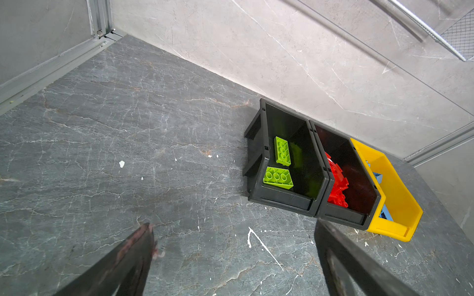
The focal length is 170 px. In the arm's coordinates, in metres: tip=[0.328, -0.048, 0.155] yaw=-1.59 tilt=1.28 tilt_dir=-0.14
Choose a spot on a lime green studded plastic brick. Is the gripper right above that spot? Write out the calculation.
Lime green studded plastic brick: pixel (277, 177)
Spot straight below the gripper: (187, 278)
Offset right in the picture ≈ 0.129 m
Offset up in the picture ≈ 0.141 m
Picture right, in the arm's axes = (cos(yaw), sin(yaw)) = (cos(-1.59), sin(-1.59)) = (-0.019, -1.000)
Picture up, in the arm's axes = (-sin(yaw), cos(yaw)) = (1.000, -0.019)
Move = offset right · picture right + offset up · picture up = 0.129 · (-0.019, -1.000) + 0.141 · (1.000, -0.019) = (0.139, -0.132) m
New position = tip + move = (0.328, -0.048) + (0.139, -0.132) = (0.467, -0.180) m
Length of the move = √(0.139² + (-0.132)²) = 0.192 m
Lined up (within 0.02 m)? 0.192 ≥ 0.02, so no
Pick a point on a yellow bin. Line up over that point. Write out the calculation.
Yellow bin: pixel (405, 211)
Spot straight below the gripper: (187, 278)
Offset right in the picture ≈ 0.422 m
Offset up in the picture ≈ 0.117 m
Picture right, in the arm's axes = (cos(yaw), sin(yaw)) = (cos(-1.59), sin(-1.59)) = (-0.019, -1.000)
Picture up, in the arm's axes = (-sin(yaw), cos(yaw)) = (1.000, -0.019)
Move = offset right · picture right + offset up · picture up = 0.422 · (-0.019, -1.000) + 0.117 · (1.000, -0.019) = (0.109, -0.424) m
New position = tip + move = (0.328, -0.048) + (0.109, -0.424) = (0.437, -0.472) m
Length of the move = √(0.109² + (-0.424)²) = 0.438 m
Already lined up (within 0.02 m)? 0.438 ≥ 0.02, so no
